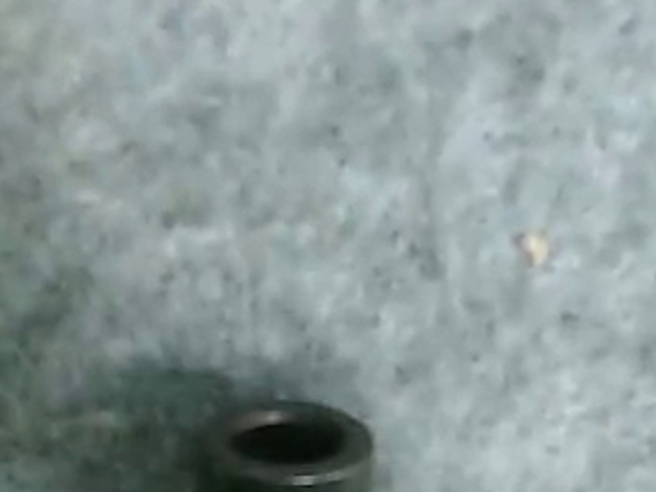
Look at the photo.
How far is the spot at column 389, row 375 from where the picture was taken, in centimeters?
12.2 centimeters
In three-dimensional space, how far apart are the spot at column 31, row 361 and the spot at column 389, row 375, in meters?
0.044 meters
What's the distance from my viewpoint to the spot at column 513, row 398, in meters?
0.120 meters
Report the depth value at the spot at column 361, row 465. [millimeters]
103 millimeters
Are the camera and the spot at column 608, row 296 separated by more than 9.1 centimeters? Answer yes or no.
Yes
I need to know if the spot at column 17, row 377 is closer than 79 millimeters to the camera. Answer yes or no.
No
